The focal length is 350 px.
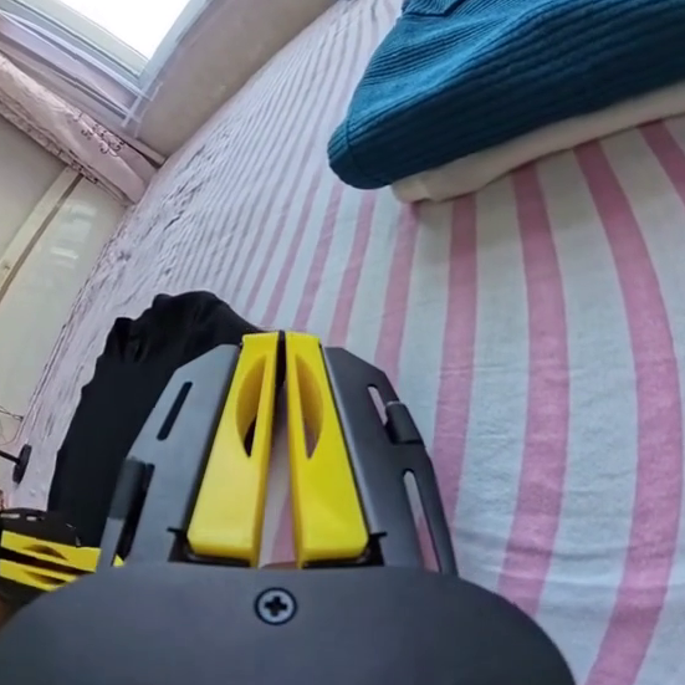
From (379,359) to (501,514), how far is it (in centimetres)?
10.2

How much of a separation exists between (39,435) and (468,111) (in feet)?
5.626

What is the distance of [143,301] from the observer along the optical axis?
2.152 ft

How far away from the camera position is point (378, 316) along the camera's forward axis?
0.682 ft

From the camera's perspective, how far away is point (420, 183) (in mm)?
214

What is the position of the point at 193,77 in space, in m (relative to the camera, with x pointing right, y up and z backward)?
(-0.765, 1.483, -1.482)

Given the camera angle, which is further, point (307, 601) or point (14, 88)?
point (14, 88)

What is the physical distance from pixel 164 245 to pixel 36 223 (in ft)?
6.169

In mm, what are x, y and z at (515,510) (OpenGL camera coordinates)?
(65, -60, -112)

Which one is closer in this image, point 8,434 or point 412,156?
point 412,156

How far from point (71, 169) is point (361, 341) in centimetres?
280.9

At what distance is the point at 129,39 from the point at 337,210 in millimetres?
2510

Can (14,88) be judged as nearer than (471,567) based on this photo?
No

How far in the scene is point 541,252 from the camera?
150 millimetres

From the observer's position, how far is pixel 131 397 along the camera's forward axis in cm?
44.9

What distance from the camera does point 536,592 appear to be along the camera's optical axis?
91 mm

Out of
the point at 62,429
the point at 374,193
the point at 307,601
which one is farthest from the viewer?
the point at 62,429

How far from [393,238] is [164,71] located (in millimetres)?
2129

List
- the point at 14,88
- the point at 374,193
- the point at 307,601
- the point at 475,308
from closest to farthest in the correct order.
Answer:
the point at 307,601, the point at 475,308, the point at 374,193, the point at 14,88

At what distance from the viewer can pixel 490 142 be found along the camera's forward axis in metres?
0.168

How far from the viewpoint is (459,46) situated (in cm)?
18.7

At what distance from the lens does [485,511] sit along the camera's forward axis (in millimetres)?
119

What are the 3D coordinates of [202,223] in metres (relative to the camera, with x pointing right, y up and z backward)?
(-0.258, 0.226, -0.594)
